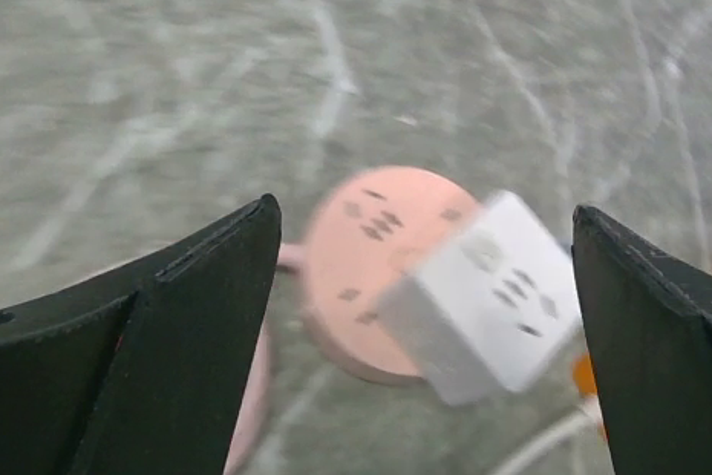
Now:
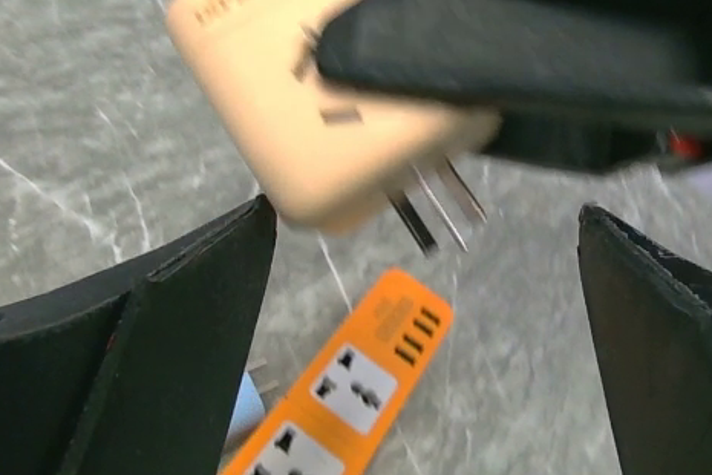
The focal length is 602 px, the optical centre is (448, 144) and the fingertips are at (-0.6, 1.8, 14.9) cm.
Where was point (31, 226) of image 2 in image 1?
[500, 88]
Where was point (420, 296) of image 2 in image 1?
out of view
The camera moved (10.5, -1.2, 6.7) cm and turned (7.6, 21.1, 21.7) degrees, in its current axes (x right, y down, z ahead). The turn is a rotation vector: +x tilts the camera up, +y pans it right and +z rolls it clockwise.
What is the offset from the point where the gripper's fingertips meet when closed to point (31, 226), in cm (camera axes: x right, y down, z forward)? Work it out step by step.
Match in image 1: (500, 88)
Lens distortion: small
Corrected for the turn = (500, 88) rotated by (-7.6, -21.1, -21.7) degrees = (269, 194)
Disparity in x = 269 − 31 = 238 px
Pixels from centre = 269 − 448 = -179 px
Depth = (focal length × move right − pixels from centre × move ahead) / disparity = (602 × 10.5 − (-179) × 6.7) / 238 = (6321 − (-1199.3)) / 238 = 7520.3 / 238 = 31.6 cm
Right of the camera ≈ -22.2 cm
Down from the camera ≈ 4.3 cm
Offset = (right, down, depth) − fingertips = (-22.2, 4.3, 31.6) − (-0.6, 1.8, 14.9) = (-21.6, 2.5, 16.7) cm
Would closing now pinch that exact spot? no
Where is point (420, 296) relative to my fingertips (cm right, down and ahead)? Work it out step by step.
Match in image 1: out of view, so can't triangulate
Depth ≈ 34.7 cm
Right of the camera = (x − centre x) × depth / focal length = (420 − 448) × 34.7 / 602 = -1.6 cm
Down from the camera = (y − centre y) × depth / focal length = (296 − 144) × 34.7 / 602 = 8.8 cm
Offset = (right, down, depth) − fingertips = (-1.6, 8.8, 34.7) − (-0.6, 1.8, 14.9) = (-1.0, 7.0, 19.8) cm
Would closing now pinch that exact spot? no
